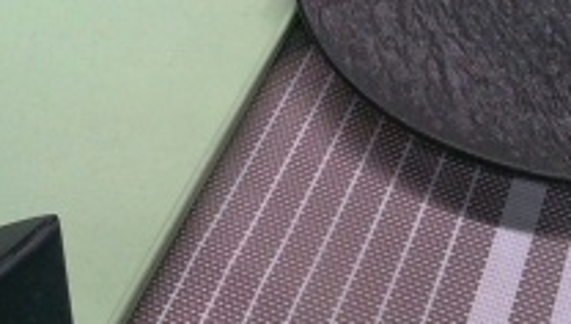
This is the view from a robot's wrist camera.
<question>Between the striped placemat at (385,240) and the spot at (31,157), which is at greater depth?</question>
<answer>spot at (31,157)</answer>
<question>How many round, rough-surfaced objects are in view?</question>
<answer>There is one.</answer>
<question>Taking depth into account, what's the distance between the striped placemat at (385,240) and the spot at (303,133)? [centimetres] Leave out the unit.</question>
<answer>5.2</answer>
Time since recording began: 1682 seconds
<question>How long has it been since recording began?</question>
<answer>1682 seconds</answer>
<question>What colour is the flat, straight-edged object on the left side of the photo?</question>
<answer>It is pale green.</answer>
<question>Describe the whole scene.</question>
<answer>A flat object with a straight edge and a dark round item with a rough surface rest on a woven, striped fabric-like surface. A dark shape, possibly part of the gripper, pokes in at the lower left corner.</answer>
<question>How far is the spot at (396,185) from me, looking through this camera? [centimetres] Leave out the unit.</question>
<answer>20.5</answer>
